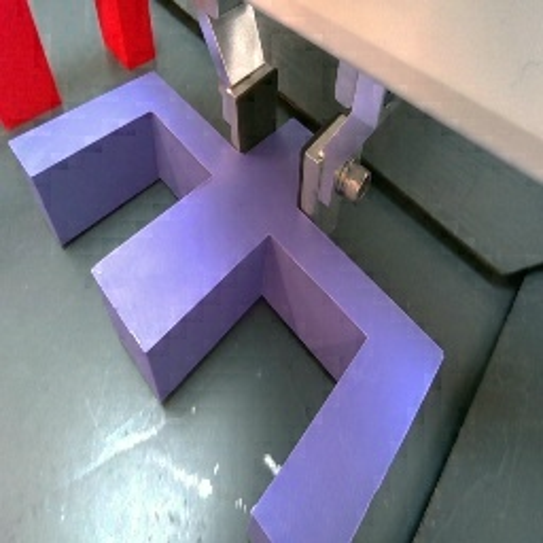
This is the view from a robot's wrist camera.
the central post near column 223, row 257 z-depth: 11.9 cm
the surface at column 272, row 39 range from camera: 19.7 cm
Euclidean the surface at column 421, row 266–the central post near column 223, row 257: 10.0 cm
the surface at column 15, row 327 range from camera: 12.8 cm
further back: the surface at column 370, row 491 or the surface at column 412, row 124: the surface at column 412, row 124
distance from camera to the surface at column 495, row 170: 15.1 cm
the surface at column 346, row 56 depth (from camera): 7.5 cm
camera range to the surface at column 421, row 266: 16.1 cm
